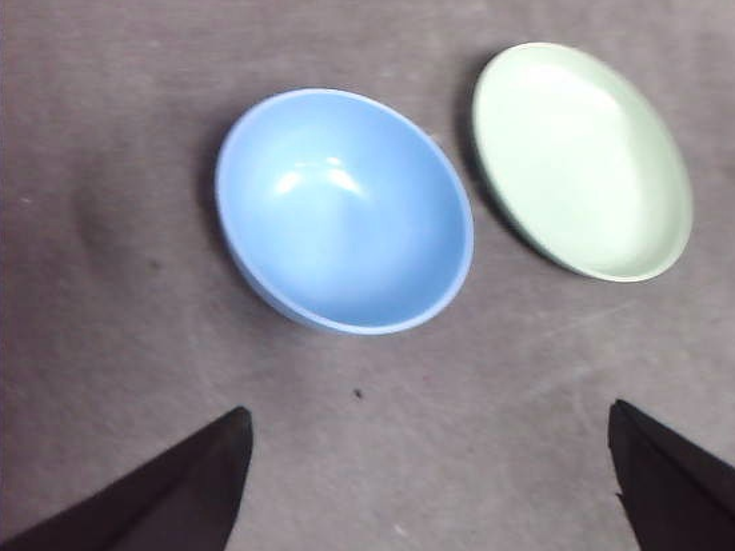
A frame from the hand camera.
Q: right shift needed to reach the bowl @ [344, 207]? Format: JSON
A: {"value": false}
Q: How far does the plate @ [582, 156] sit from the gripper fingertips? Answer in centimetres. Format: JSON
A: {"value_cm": 41}
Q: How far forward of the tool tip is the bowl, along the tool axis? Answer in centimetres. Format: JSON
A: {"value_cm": 25}
